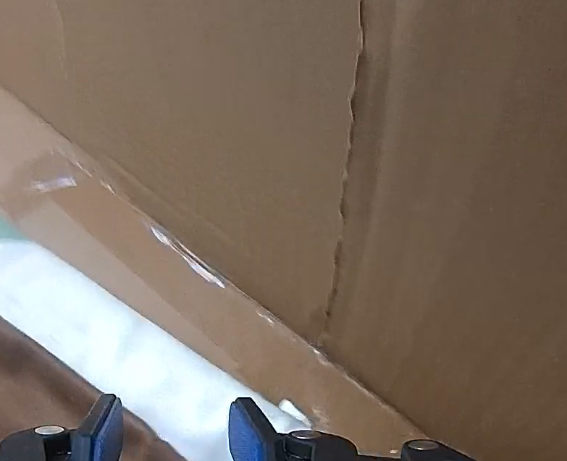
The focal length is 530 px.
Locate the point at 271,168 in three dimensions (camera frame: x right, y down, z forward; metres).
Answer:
(-0.004, -0.022, 0.190)

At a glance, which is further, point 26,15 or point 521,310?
point 26,15

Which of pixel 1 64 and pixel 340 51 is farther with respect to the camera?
pixel 1 64

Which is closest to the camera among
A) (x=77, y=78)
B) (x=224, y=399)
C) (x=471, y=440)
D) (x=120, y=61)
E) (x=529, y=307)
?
(x=529, y=307)

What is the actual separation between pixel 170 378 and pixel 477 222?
131 millimetres

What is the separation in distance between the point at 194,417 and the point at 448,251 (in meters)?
0.109

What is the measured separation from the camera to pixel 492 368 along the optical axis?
0.483 ft

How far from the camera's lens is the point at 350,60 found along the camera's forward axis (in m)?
0.137

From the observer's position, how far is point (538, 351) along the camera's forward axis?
5.12 inches

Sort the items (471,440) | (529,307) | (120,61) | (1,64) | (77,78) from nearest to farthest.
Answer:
(529,307), (471,440), (120,61), (77,78), (1,64)

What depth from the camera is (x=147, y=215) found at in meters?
0.285

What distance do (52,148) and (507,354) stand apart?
29.7 cm

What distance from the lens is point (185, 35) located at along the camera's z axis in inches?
7.37

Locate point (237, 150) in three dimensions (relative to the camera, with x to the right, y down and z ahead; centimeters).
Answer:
(-1.7, -3.0, 20.0)

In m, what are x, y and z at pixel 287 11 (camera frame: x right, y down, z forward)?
(0.003, -0.063, 0.146)

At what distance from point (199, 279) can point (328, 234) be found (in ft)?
0.308

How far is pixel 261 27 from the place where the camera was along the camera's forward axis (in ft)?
0.516

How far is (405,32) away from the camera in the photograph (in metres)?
0.116

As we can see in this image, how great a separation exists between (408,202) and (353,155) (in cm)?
2.1

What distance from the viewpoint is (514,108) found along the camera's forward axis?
4.11 inches

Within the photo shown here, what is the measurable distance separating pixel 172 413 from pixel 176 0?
0.501ft

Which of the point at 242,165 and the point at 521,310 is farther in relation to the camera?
the point at 242,165

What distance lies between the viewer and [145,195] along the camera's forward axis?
0.275 meters
